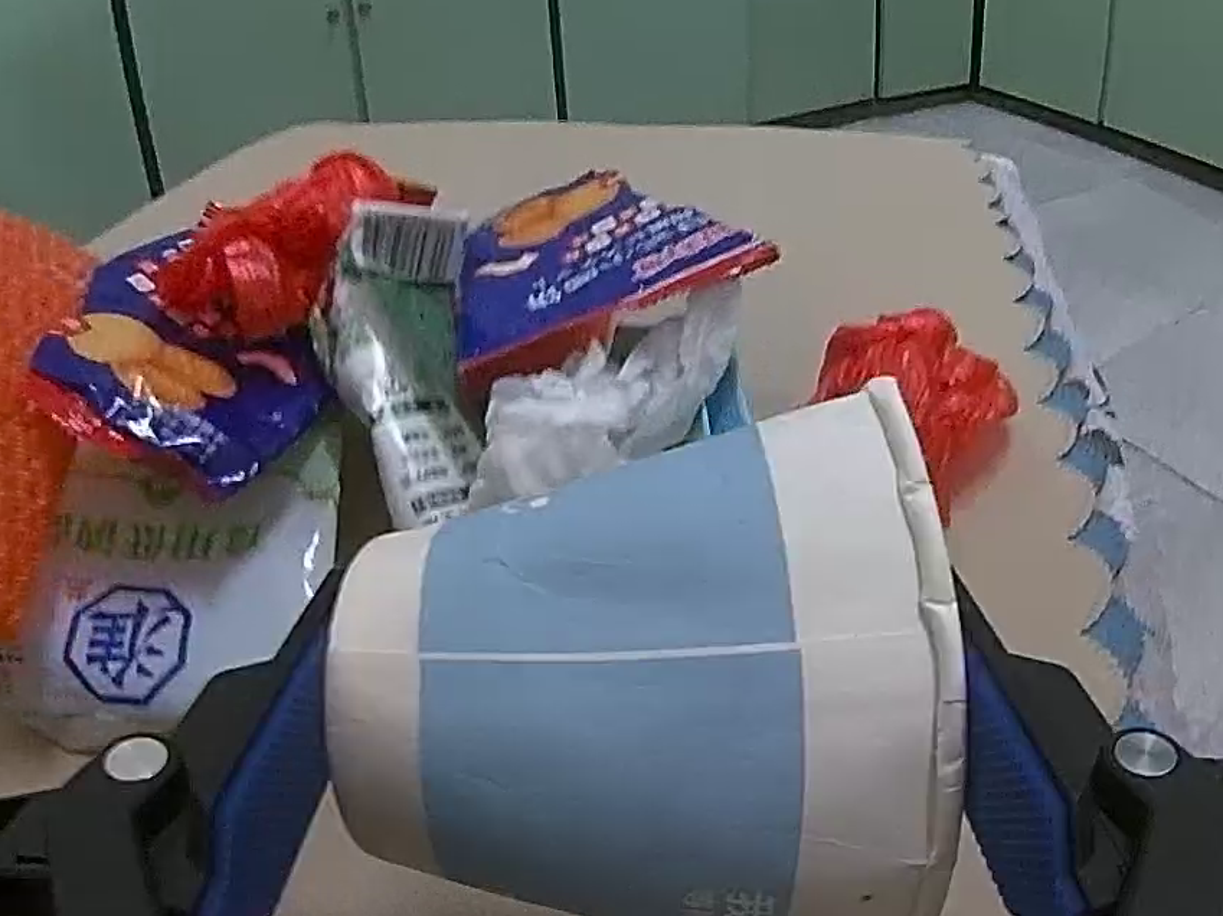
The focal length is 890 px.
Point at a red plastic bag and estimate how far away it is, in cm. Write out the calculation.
Pixel: (954, 393)
Opposite edges: (846, 326), (973, 445)
Apparent size = √((973 - 846)² + (445 - 326)²) = 174 px
True size ≈ 5.3 cm
Depth = focal length · true size / apparent size = 890 · 5.3 / 174 = 27.1 cm
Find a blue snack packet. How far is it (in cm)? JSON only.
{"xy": [137, 380], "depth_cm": 21.1}
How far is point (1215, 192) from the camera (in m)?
1.836
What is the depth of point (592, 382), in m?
0.218
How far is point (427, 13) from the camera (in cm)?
162.5
